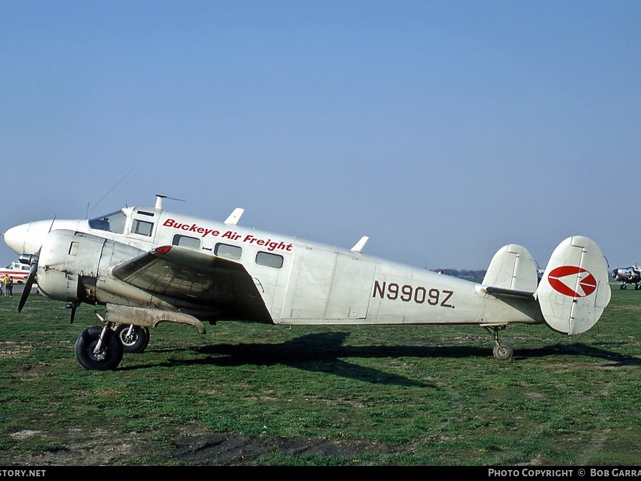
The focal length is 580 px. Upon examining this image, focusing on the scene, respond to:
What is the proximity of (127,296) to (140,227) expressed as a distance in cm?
158

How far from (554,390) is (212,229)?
7.04m

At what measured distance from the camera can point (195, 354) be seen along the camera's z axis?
12.7m

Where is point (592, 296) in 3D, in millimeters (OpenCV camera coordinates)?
(5521, 1140, 11804)

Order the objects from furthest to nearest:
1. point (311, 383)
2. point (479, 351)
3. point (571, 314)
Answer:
point (479, 351)
point (571, 314)
point (311, 383)

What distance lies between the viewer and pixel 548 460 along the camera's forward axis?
232 inches

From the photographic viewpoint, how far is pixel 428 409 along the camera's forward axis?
807 cm

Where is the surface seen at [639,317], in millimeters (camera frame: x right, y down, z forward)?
(13154, 3159, 24010)

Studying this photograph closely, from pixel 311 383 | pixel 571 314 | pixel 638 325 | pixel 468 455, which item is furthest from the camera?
pixel 638 325

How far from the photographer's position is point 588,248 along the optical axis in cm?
1191

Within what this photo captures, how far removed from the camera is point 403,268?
12.3 metres

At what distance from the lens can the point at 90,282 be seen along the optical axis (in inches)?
421

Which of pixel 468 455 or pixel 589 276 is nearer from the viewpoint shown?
pixel 468 455

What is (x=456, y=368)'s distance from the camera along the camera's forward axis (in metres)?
11.5

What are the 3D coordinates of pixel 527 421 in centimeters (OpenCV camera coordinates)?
(269, 235, 756)

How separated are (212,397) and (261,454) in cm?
291

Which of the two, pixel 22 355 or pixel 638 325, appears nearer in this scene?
pixel 22 355

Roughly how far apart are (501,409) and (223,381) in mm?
4597

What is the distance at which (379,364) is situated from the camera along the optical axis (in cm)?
1190

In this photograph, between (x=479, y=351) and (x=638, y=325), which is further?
(x=638, y=325)

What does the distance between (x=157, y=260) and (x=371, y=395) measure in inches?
162

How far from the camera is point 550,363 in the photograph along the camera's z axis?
12.2m

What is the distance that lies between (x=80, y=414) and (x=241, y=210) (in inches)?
240
